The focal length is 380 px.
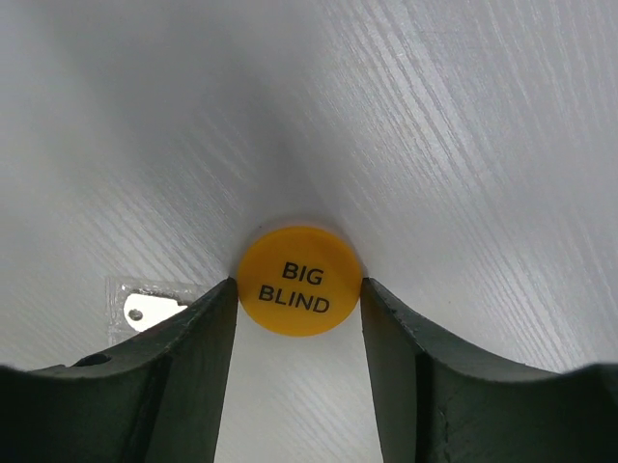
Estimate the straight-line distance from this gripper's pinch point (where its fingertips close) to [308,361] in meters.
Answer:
0.04

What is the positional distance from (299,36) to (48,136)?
88mm

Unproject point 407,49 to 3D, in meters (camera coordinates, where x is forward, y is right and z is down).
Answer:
(0.115, 0.030, -0.057)

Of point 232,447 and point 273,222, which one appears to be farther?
point 232,447

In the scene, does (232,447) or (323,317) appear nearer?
(323,317)

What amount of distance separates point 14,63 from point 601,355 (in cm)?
25.3

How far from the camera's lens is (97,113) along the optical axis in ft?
0.40

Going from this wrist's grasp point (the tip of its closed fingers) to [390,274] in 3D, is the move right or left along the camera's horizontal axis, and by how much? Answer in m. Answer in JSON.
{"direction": "right", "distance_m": 0.036}

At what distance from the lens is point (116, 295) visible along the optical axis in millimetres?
150

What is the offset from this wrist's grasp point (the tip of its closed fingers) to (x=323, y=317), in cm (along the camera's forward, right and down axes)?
(0.0, 1.0, 1.3)

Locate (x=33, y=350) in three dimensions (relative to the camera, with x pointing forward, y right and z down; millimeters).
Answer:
(160, -118, 50)

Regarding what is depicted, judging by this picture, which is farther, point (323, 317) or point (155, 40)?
point (323, 317)

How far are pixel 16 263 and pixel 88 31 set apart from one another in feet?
0.30

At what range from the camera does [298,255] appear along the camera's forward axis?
0.454 feet

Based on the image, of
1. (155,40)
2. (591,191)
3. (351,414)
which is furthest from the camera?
(351,414)

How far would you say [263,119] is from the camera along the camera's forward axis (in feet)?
0.40

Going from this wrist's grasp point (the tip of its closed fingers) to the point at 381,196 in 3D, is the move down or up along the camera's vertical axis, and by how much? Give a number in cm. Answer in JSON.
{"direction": "up", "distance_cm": 3.4}

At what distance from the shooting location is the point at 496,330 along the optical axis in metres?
0.16

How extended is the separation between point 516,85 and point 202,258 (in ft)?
0.41

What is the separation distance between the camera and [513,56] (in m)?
0.12

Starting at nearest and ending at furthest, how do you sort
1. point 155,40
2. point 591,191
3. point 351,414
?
1. point 155,40
2. point 591,191
3. point 351,414

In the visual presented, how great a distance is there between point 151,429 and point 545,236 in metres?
0.14

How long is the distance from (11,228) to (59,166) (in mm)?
33

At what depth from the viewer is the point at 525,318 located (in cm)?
16.0

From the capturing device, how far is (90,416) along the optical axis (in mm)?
50

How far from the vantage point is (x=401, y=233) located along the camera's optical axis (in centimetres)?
14.1

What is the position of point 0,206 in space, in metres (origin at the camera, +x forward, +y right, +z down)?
(0.133, -0.110, -0.010)
